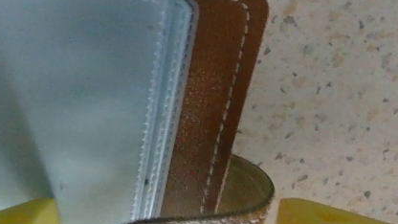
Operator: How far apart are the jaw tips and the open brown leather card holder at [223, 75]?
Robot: approximately 0.039 m
